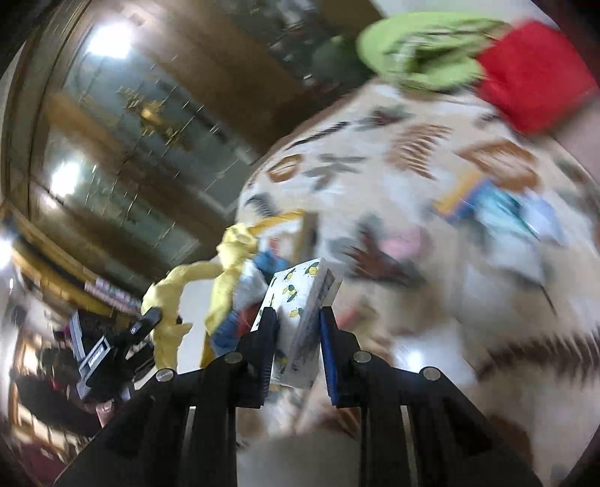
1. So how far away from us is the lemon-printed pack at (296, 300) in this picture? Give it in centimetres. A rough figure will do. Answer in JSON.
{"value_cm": 12}
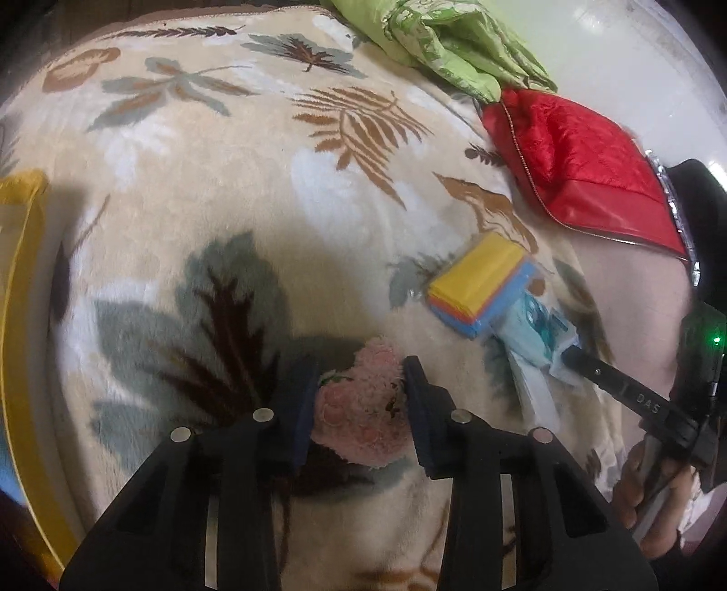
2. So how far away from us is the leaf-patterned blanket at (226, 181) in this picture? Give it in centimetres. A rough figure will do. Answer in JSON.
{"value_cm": 13}
